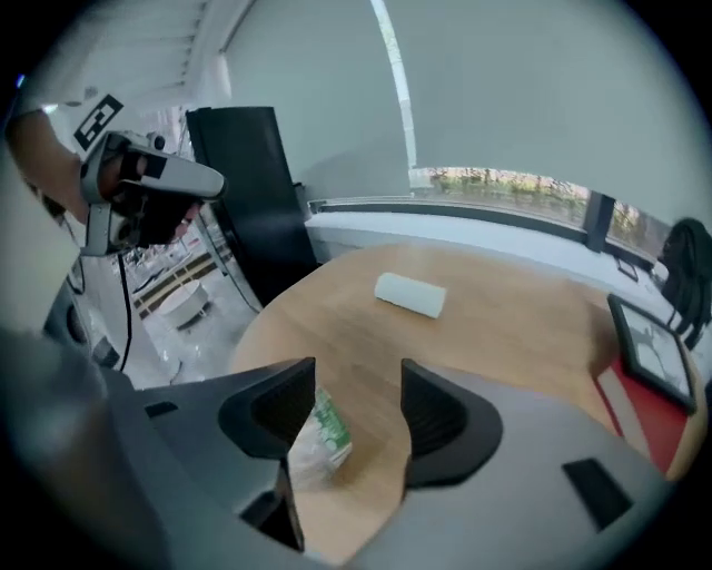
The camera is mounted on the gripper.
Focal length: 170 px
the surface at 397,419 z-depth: 12.9 centimeters.
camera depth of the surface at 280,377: 6.4 centimeters.
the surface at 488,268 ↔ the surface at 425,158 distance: 55.6 centimeters.
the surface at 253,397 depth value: 4.6 centimeters.
